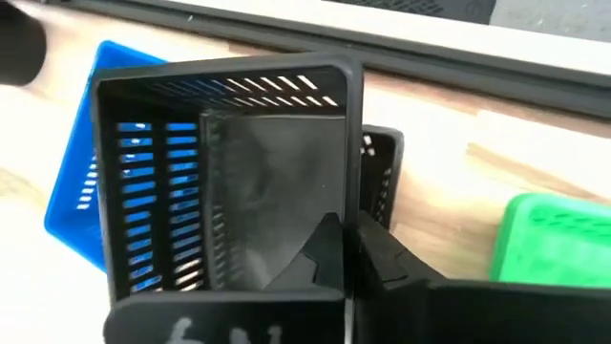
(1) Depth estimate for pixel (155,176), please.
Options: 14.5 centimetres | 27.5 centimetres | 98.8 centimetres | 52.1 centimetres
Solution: 14.5 centimetres
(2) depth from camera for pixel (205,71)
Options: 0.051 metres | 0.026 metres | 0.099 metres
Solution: 0.099 metres
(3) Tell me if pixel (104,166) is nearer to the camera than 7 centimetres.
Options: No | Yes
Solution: No
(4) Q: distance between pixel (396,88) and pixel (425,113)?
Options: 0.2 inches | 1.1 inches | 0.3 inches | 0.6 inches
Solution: 1.1 inches
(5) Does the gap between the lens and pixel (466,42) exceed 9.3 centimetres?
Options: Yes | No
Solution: Yes
